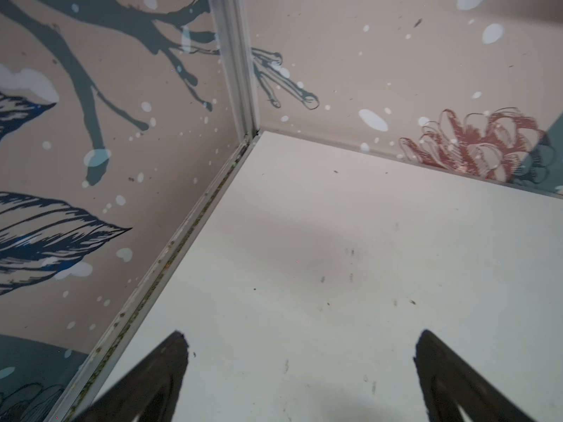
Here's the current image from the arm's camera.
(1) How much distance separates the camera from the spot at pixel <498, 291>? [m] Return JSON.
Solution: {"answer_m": 0.304}
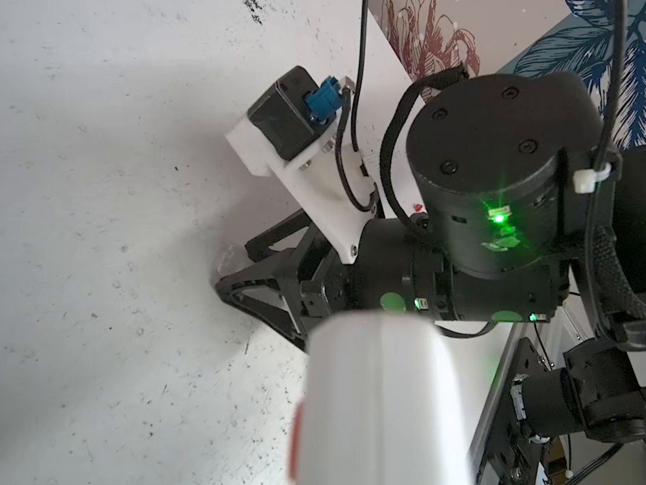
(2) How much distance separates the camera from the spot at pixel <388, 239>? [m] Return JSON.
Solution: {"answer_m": 0.221}
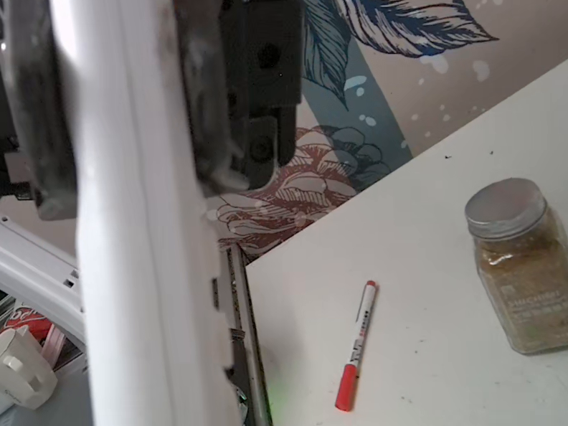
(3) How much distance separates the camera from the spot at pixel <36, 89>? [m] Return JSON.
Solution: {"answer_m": 0.059}
